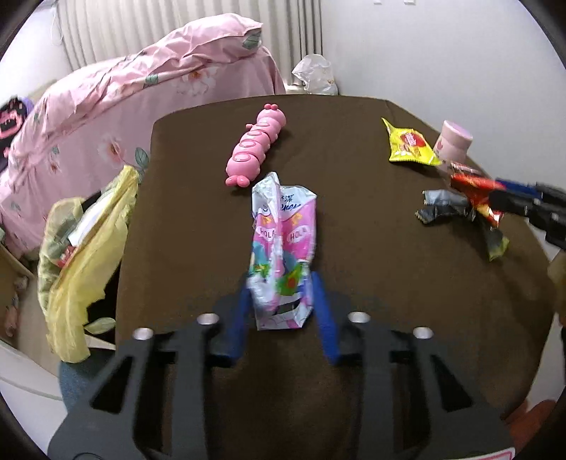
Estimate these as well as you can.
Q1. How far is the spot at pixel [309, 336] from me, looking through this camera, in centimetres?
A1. Looks like 11.5 centimetres.

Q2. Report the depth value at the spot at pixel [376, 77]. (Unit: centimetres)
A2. Close to 104.2 centimetres.

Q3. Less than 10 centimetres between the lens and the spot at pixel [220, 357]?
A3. yes

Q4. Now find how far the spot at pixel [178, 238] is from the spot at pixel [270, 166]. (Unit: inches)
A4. That's roughly 4.7 inches.

